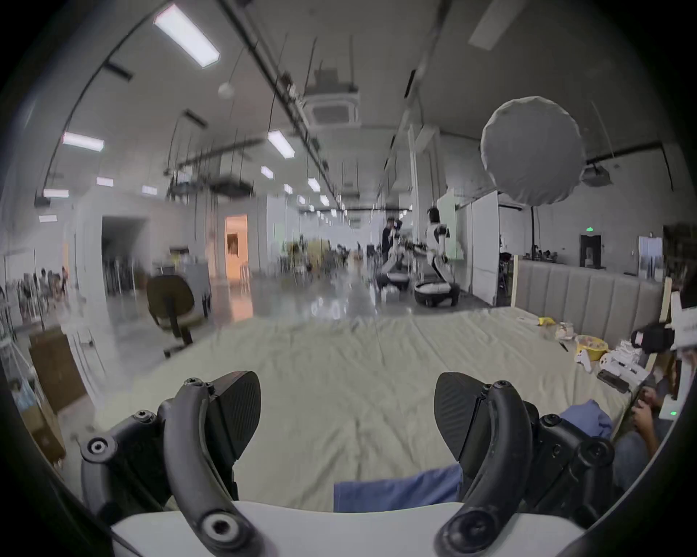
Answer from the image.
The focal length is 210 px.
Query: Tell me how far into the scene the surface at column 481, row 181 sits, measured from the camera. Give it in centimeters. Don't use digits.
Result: Six hundred fifty-one centimetres
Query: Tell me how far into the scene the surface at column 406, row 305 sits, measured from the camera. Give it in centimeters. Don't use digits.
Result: Three hundred twenty-nine centimetres
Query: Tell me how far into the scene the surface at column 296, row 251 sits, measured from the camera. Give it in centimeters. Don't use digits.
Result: Six hundred sixty-three centimetres
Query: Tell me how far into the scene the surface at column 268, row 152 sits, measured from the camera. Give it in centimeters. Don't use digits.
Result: Six hundred twenty-two centimetres
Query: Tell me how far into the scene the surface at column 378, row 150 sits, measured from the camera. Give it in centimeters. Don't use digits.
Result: Six hundred ninety-six centimetres
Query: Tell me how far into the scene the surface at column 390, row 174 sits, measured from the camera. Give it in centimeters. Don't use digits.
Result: Seven hundred thirty-seven centimetres
